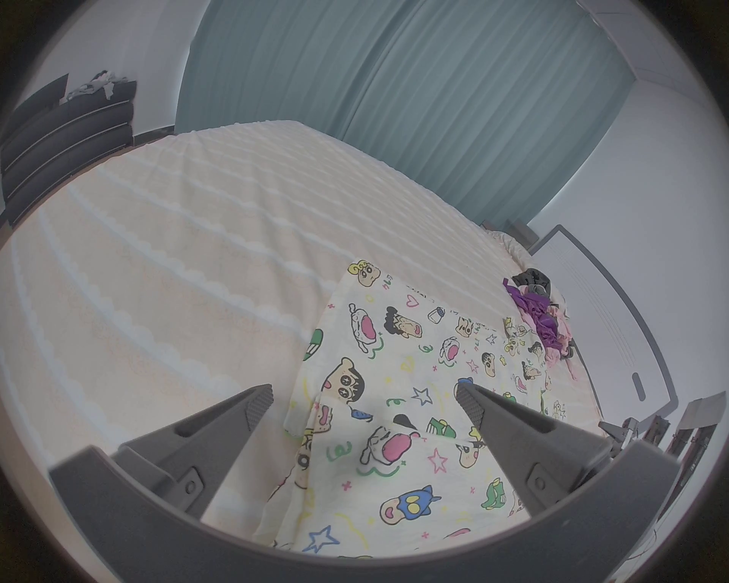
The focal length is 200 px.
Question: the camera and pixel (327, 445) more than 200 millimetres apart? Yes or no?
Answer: No

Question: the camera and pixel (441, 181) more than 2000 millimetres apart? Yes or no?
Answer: No

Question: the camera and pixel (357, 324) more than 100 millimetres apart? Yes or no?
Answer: Yes

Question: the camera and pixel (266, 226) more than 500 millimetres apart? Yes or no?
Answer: No

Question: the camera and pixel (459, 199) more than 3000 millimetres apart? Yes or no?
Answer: No

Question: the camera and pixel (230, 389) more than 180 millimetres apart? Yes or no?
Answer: No

